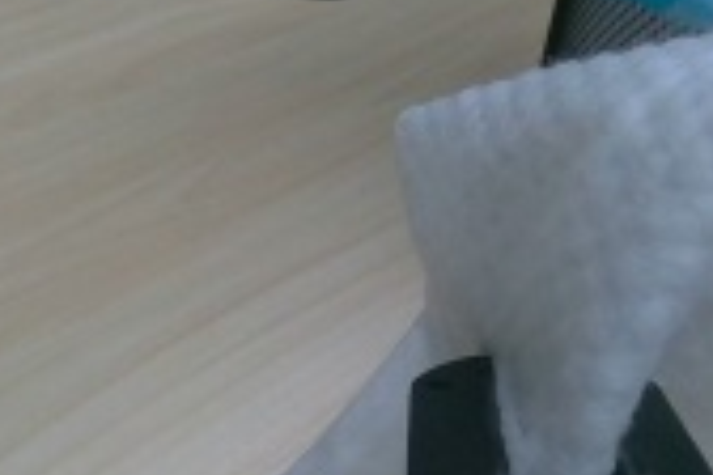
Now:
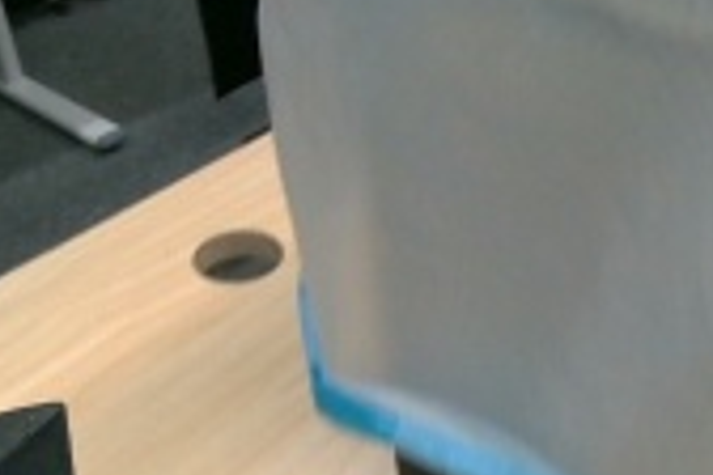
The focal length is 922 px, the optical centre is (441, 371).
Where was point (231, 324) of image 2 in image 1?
[307, 34]
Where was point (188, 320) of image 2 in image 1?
[258, 22]
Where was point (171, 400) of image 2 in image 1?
[243, 92]
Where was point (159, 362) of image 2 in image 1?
[226, 54]
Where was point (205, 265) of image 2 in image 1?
out of view
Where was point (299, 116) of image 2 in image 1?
out of view
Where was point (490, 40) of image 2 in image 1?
out of view
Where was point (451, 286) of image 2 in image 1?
out of view
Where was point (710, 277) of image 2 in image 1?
out of view
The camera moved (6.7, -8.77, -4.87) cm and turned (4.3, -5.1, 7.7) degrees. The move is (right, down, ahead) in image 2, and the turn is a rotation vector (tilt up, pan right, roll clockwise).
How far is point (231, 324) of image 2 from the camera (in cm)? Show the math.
Match in image 1: (307, 34)
Lens distortion: small
Without the rotation = (307, 34) rotated by (-4.3, 5.1, -7.7) degrees = (354, 128)
Parallax in y = 128 − 324 = -196 px
Pixels from centre = 128 − 371 = -243 px
Depth = (focal length × move down − pixels from centre × move ahead) ÷ parallax = (922 × (-8.77) − (-243) × (-4.87)) ÷ (-196) = (-8085.94 − 1183.41) ÷ (-196) = -9269.35 ÷ (-196) = 47.3 cm
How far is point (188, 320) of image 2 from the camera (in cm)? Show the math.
Match in image 1: (258, 22)
Lens distortion: small
Without the rotation = (258, 22) rotated by (-4.3, 5.1, -7.7) degrees = (307, 124)
Parallax in y = 124 − 320 = -196 px
Pixels from centre = 124 − 371 = -247 px
Depth = (focal length × move down − pixels from centre × move ahead) ÷ parallax = (922 × (-8.77) − (-247) × (-4.87)) ÷ (-196) = (-8085.94 − 1202.89) ÷ (-196) = -9288.83 ÷ (-196) = 47.4 cm
